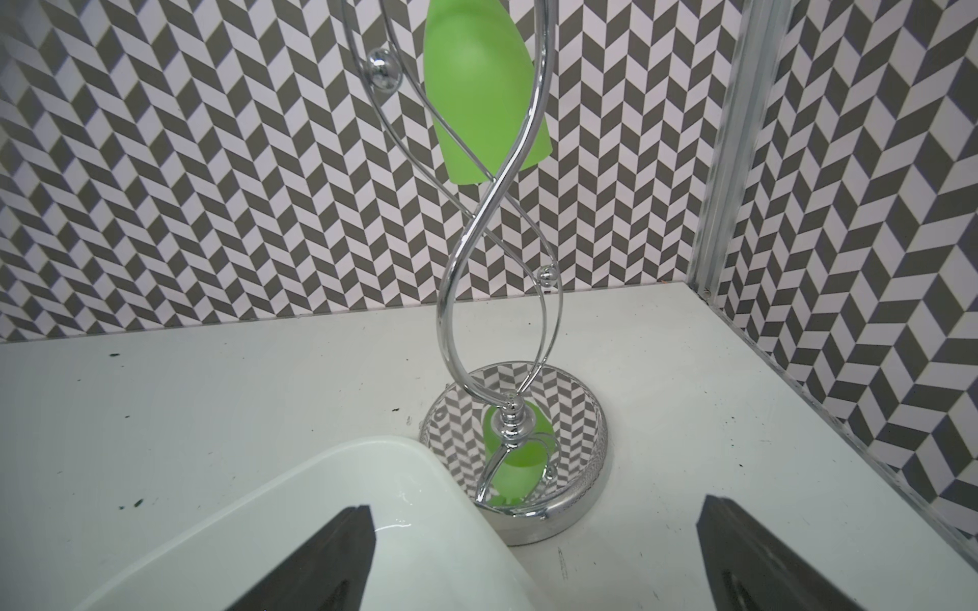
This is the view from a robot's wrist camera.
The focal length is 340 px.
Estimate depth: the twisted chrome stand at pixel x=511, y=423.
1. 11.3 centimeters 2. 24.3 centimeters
2. 24.3 centimeters
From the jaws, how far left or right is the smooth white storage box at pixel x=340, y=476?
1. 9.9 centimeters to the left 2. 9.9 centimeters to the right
1. 9.9 centimeters to the left
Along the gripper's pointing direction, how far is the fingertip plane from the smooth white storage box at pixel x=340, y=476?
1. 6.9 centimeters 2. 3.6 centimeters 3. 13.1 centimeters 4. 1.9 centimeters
1. 6.9 centimeters
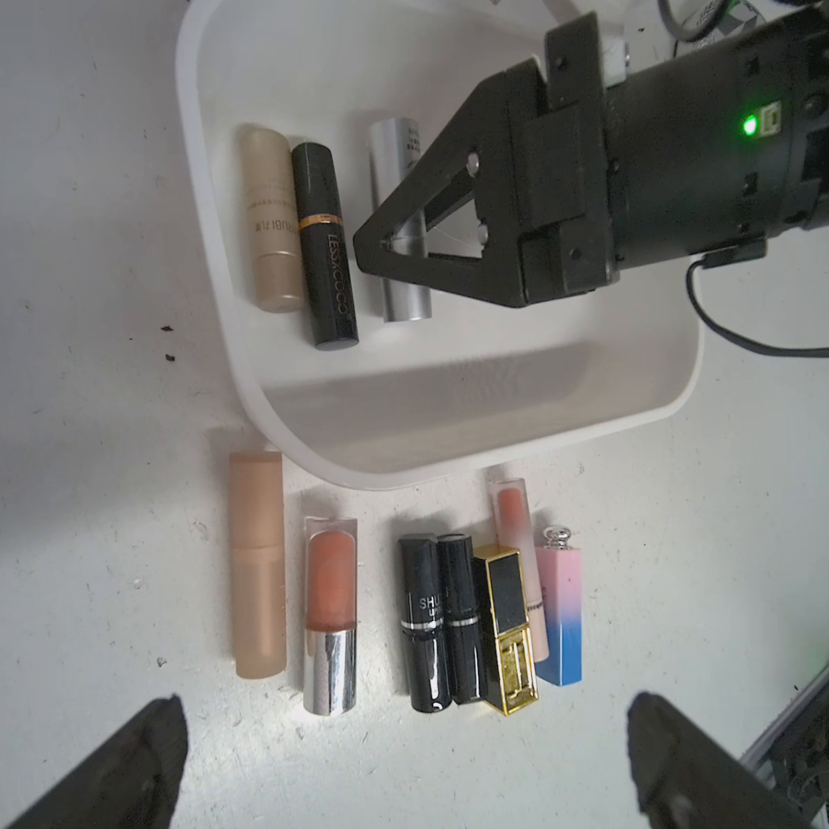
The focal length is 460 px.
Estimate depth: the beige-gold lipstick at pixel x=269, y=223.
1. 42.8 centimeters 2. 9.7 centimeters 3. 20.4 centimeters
3. 20.4 centimeters
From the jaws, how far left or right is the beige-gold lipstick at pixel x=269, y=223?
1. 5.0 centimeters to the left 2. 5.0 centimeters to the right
1. 5.0 centimeters to the left
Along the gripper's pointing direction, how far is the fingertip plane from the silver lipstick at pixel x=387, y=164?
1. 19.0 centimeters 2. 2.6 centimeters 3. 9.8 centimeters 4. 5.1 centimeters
1. 19.0 centimeters
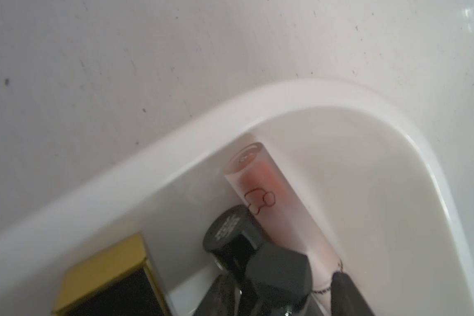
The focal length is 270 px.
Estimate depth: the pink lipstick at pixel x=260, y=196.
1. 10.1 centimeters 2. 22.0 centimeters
1. 10.1 centimeters
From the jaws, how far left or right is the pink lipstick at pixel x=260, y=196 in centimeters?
0.3 centimeters to the left.
